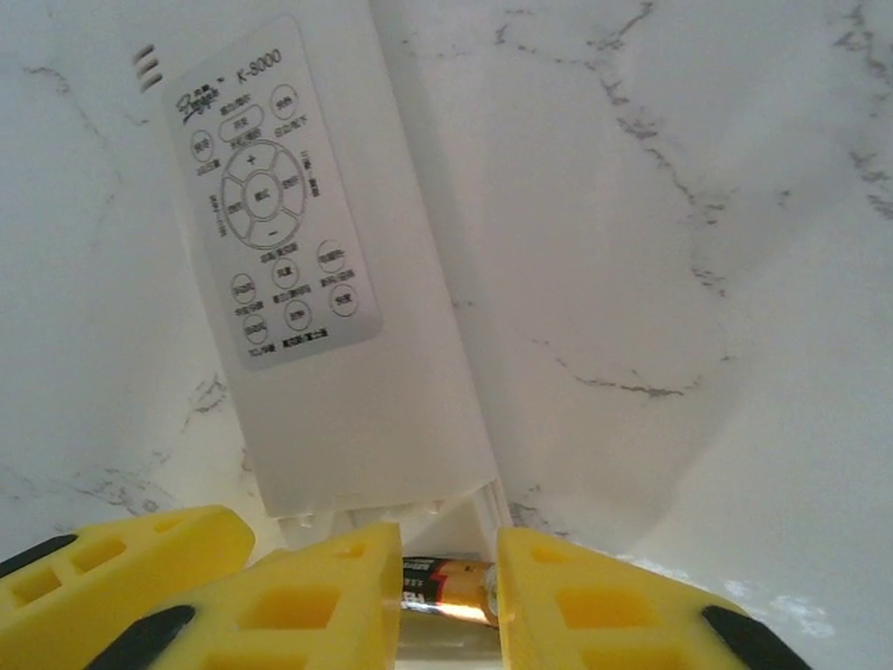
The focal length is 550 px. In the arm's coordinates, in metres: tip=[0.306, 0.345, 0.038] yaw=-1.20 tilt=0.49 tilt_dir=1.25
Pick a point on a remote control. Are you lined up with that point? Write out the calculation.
Remote control: at (300, 279)
Where the gripper would land: (475, 520)
Error right in the image ≈ -0.034 m
Error up in the image ≈ 0.046 m
Image right, in the arm's axes = (cos(yaw), sin(yaw)) = (cos(-1.20), sin(-1.20)) = (0.362, -0.932)
Image up, in the arm's axes = (-sin(yaw), cos(yaw)) = (0.932, 0.362)
Move = error right × image right + error up × image up = -0.034 × (0.362, -0.932) + 0.046 × (0.932, 0.362) = (0.031, 0.048) m
Target = tip + move = (0.306, 0.345) + (0.031, 0.048) = (0.337, 0.393) m
Length of the move = √(0.031² + 0.048²) = 0.057 m
Lined up (within 0.02 m)? 0.057 ≥ 0.02, so no
